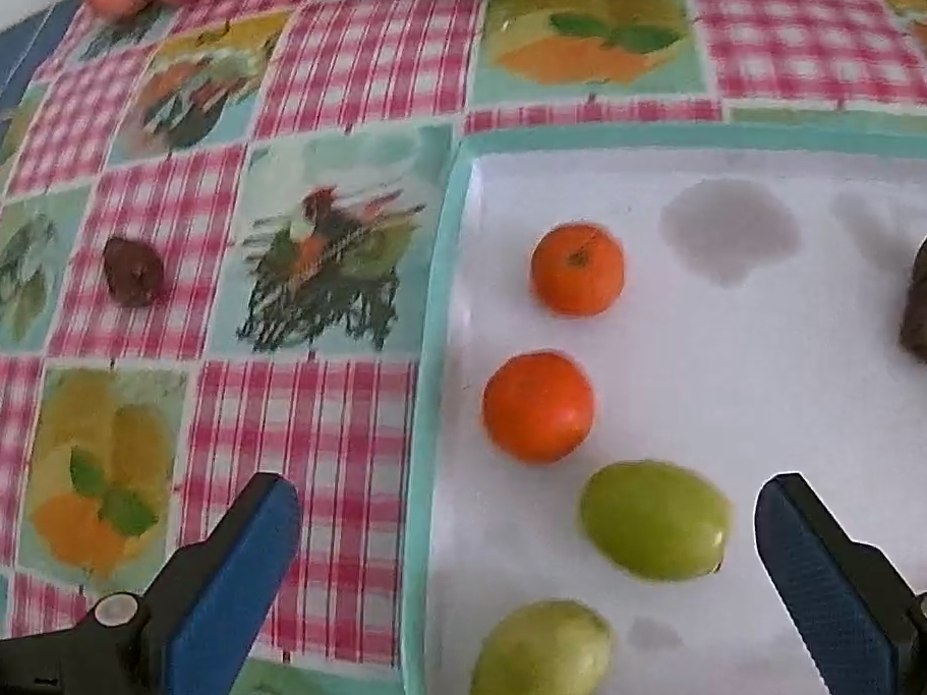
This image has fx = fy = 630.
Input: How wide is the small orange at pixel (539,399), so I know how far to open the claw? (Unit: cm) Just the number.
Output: 3.8
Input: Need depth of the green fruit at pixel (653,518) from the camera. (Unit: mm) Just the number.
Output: 182
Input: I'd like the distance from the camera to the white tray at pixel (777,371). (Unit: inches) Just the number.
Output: 8.9
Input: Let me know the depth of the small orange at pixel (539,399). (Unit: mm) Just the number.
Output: 204
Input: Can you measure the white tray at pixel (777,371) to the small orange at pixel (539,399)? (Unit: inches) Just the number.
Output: 3.7
